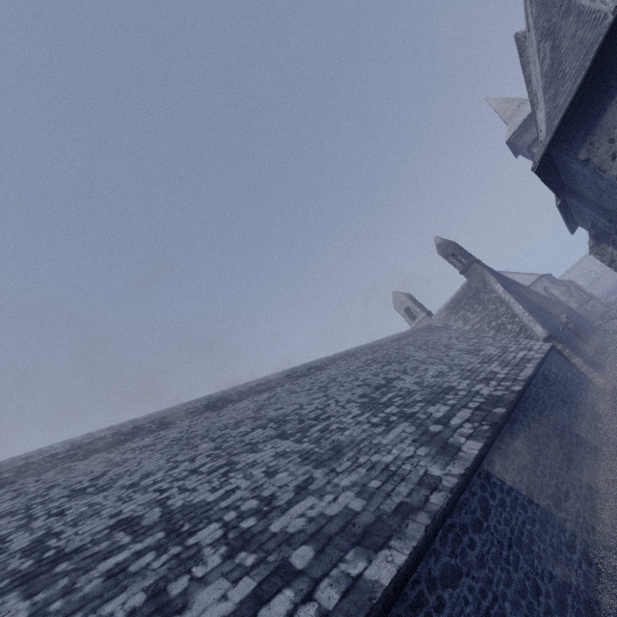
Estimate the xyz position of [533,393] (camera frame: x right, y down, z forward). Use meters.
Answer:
(7.19, 2.72, 9.85)

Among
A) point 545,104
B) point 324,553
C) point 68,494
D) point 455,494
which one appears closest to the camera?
point 324,553

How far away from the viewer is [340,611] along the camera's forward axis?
3260mm

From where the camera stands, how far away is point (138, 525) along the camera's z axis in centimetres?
498

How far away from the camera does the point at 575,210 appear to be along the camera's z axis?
1578cm

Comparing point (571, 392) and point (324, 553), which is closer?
point (324, 553)

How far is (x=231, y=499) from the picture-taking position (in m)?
5.40

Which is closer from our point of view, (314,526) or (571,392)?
(314,526)

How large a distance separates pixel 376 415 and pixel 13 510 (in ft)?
26.0

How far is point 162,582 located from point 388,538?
9.57 feet

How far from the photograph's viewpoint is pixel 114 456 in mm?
7848

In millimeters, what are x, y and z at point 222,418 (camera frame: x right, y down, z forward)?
(-2749, 3517, 9828)

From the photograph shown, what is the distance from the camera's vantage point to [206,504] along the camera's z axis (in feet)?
17.5

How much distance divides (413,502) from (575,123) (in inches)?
400

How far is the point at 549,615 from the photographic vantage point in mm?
4402

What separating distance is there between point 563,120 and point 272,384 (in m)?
12.6

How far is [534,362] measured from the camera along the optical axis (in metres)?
11.7

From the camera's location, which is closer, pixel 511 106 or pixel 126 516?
pixel 126 516

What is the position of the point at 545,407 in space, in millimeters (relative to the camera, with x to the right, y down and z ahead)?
(7306, 3050, 9523)

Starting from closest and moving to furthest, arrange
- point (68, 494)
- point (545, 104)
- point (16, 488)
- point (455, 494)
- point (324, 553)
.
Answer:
point (324, 553), point (455, 494), point (68, 494), point (16, 488), point (545, 104)

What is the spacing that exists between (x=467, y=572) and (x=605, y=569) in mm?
3038

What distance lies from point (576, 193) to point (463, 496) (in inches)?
565

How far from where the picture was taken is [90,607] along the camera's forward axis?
3588 mm
